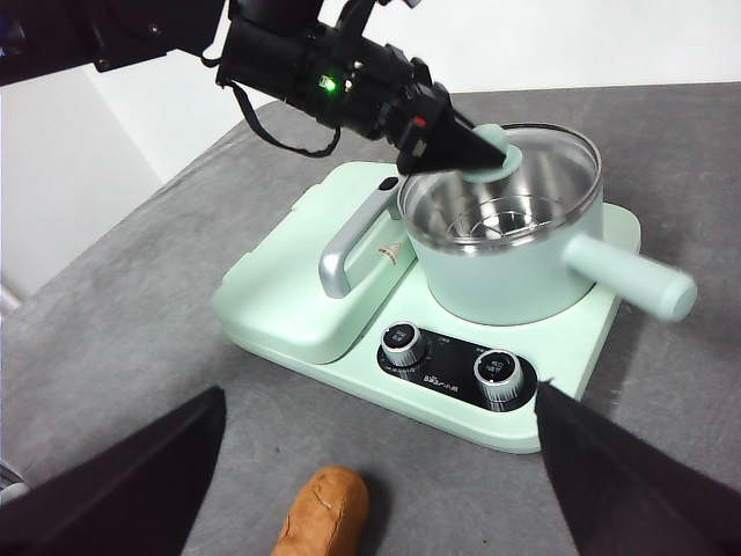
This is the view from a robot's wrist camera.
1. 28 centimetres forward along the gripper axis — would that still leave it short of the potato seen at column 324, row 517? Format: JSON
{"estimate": false}
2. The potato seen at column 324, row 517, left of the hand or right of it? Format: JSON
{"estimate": "left"}
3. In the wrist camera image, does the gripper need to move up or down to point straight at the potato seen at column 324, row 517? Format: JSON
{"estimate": "down"}
